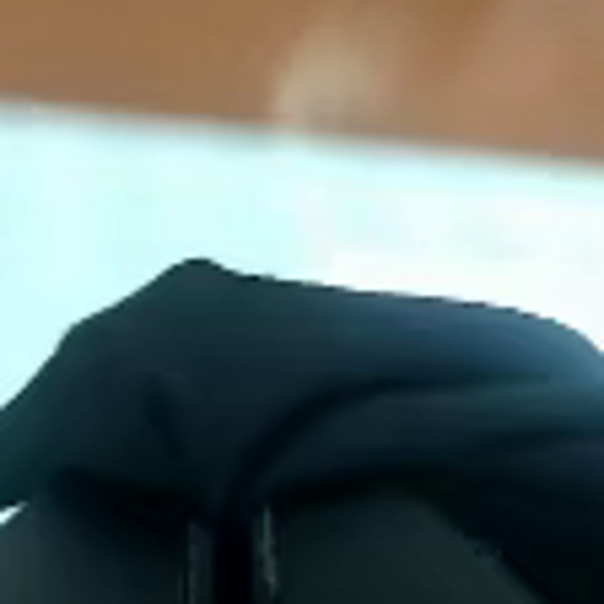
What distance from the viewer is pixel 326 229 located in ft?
2.632

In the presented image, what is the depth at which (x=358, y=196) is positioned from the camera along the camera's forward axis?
828mm

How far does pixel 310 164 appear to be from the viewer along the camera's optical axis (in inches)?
32.83

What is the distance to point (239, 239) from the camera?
77.6 centimetres

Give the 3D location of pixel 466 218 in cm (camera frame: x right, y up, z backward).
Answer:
(10.6, 5.4, -84.0)

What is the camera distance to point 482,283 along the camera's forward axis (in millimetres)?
805

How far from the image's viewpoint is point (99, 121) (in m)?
0.807

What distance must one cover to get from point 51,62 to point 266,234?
0.202 meters

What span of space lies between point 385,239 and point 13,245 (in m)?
0.230

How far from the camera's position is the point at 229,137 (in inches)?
32.54

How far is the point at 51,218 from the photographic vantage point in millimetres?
747

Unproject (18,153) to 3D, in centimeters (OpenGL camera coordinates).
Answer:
(-17.1, 9.0, -77.4)

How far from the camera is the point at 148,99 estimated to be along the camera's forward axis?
0.859 metres

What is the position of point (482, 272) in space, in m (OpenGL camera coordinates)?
(0.112, 0.019, -0.811)
